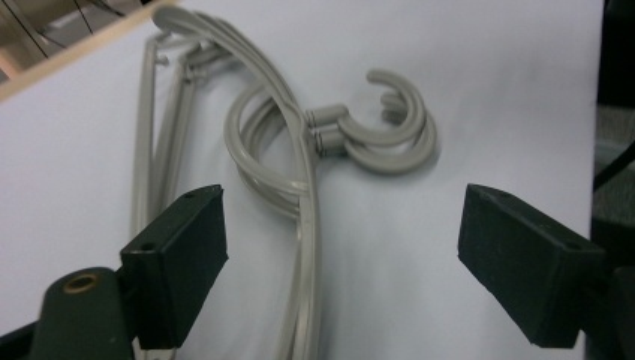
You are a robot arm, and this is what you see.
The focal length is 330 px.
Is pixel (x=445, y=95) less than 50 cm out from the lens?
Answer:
yes
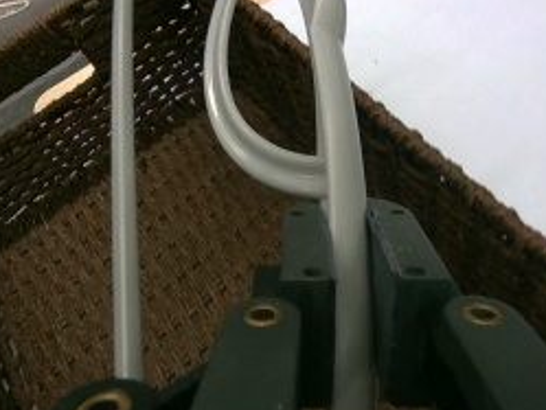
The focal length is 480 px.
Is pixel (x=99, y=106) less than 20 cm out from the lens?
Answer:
no
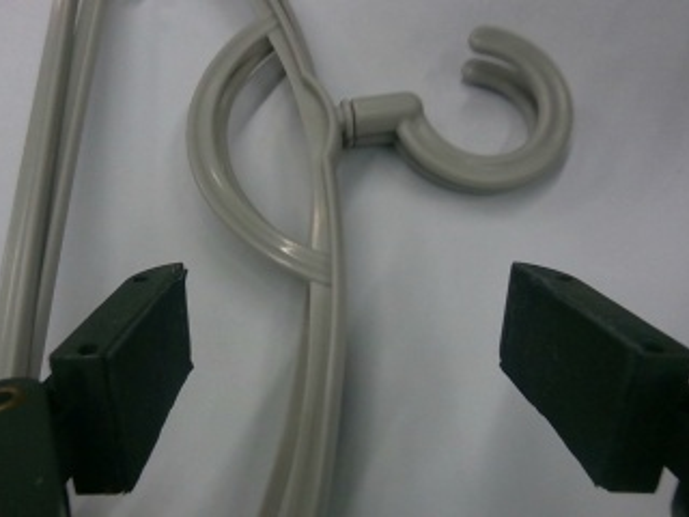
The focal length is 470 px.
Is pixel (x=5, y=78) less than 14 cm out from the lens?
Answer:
no
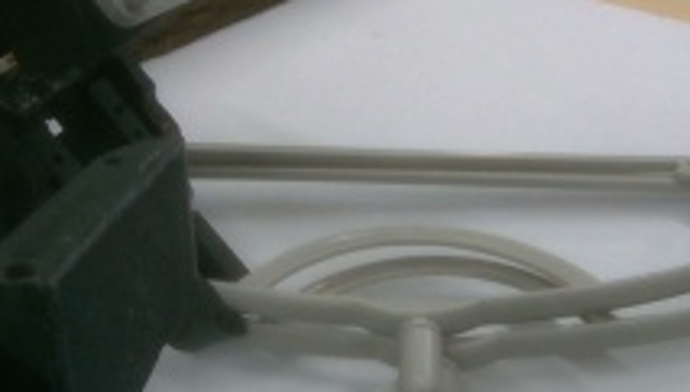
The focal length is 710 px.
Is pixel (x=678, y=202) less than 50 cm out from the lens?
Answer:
yes
